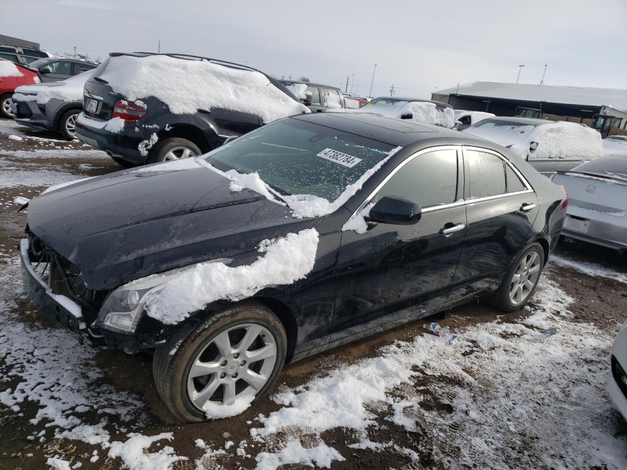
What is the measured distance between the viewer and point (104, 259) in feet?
7.06

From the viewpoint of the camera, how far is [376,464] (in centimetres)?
234

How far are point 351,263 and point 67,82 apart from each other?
902 centimetres

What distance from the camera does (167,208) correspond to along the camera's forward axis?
8.51 ft

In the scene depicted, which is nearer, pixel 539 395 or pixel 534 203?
pixel 539 395

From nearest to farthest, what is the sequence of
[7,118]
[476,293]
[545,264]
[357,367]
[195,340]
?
[195,340]
[357,367]
[476,293]
[545,264]
[7,118]

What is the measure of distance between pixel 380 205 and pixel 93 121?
16.1 ft

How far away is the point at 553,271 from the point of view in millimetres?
5633

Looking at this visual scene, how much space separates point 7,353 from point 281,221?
1.89m

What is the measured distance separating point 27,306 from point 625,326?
4167 millimetres

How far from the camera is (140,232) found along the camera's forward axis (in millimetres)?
2316

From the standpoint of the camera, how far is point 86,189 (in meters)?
2.94

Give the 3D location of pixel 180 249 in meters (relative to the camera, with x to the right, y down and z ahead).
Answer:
(-0.68, 0.07, 2.23)

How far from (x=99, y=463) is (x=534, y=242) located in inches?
152

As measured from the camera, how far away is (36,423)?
7.34 ft

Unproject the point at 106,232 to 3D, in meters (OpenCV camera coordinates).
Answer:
(-1.11, -0.01, 2.32)

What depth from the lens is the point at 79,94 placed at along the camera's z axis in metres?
8.80

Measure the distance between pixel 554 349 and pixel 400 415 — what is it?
1855 millimetres

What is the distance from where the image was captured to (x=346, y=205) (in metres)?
2.74

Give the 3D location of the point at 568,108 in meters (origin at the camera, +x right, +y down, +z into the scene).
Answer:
(20.34, -10.10, 34.69)

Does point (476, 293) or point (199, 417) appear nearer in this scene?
point (199, 417)

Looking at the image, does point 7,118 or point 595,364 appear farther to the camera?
point 7,118

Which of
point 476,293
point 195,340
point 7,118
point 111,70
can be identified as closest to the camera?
point 195,340
